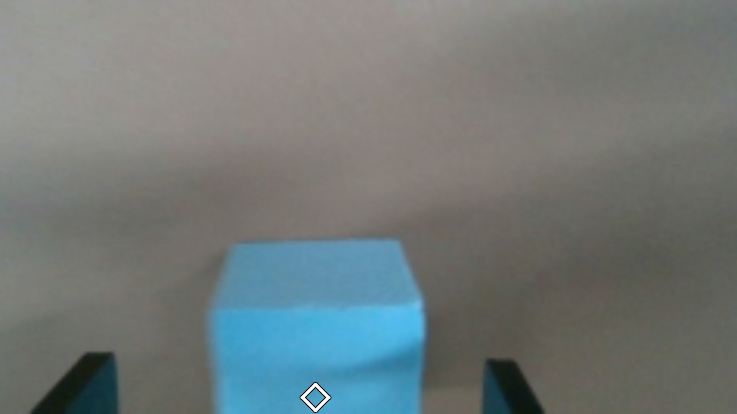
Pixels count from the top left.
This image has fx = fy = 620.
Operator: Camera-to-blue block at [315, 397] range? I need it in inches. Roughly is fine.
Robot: About 6 inches.
